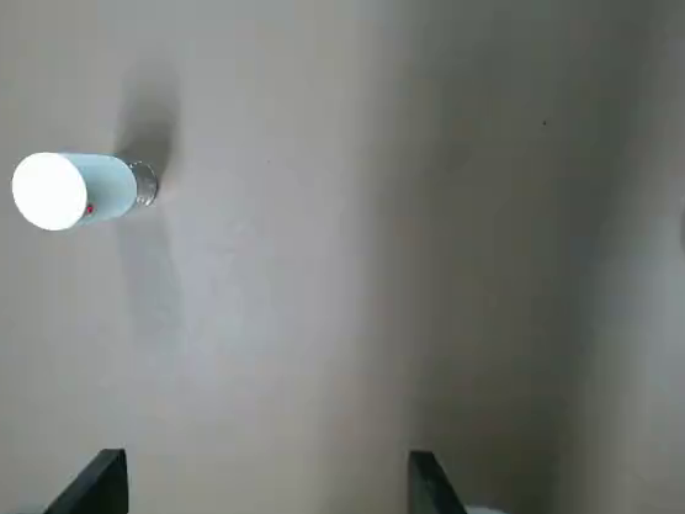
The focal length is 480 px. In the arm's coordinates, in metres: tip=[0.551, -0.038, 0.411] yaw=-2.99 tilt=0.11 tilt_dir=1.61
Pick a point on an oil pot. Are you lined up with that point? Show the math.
Oil pot: at (73, 190)
Spot straight below the gripper: (299, 261)
Offset right in the picture ≈ -0.172 m
Offset up in the picture ≈ 0.085 m
Picture right, in the arm's axes = (cos(yaw), sin(yaw)) = (cos(-2.99), sin(-2.99)) = (-0.989, -0.151)
Picture up, in the arm's axes = (-sin(yaw), cos(yaw)) = (0.151, -0.989)
Move = offset right · picture right + offset up · picture up = -0.172 · (-0.989, -0.151) + 0.085 · (0.151, -0.989) = (0.183, -0.058) m
New position = tip + move = (0.551, -0.038) + (0.183, -0.058) = (0.734, -0.096) m
Distance to move = √(0.183² + (-0.058)²) = 0.192 m
Lined up (within 0.02 m)? 0.192 ≥ 0.02, so no
